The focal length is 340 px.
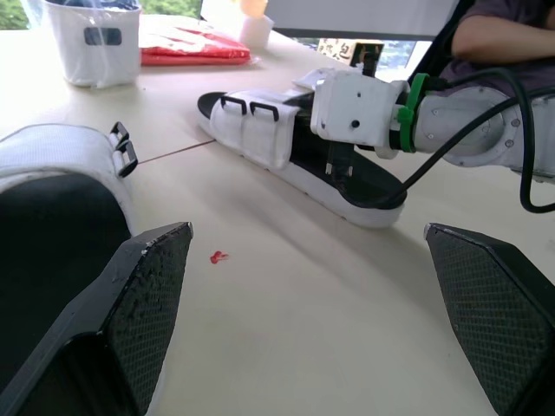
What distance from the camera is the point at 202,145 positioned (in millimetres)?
334

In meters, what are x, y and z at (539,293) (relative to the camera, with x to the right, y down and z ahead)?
(0.048, 0.015, 0.061)

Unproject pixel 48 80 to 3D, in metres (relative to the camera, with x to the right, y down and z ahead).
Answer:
(-0.251, -0.142, 0.367)

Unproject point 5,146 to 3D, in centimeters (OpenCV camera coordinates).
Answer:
(-14.7, -3.4, 18.1)

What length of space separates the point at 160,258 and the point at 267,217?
200 mm

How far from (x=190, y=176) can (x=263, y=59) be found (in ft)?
1.28

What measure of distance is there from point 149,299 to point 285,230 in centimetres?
20.1

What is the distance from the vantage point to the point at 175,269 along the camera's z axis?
0.287ft

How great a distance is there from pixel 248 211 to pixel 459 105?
171mm

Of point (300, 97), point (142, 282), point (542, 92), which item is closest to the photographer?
point (142, 282)

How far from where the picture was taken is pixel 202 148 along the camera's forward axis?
0.33m

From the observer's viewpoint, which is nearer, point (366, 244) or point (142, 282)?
point (142, 282)

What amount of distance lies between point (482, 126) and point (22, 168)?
0.27 meters

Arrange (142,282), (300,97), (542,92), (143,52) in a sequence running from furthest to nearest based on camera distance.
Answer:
(143,52), (300,97), (542,92), (142,282)

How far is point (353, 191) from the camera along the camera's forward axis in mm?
295

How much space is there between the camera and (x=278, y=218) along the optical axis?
0.28 m

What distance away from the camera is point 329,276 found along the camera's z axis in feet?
0.79

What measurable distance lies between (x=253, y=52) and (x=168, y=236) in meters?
0.61

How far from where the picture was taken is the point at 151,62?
0.46m

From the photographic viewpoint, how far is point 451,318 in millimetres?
86

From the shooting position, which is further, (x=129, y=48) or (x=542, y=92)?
(x=129, y=48)

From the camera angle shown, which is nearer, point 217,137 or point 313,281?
point 313,281

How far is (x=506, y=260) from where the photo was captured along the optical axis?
0.226 feet
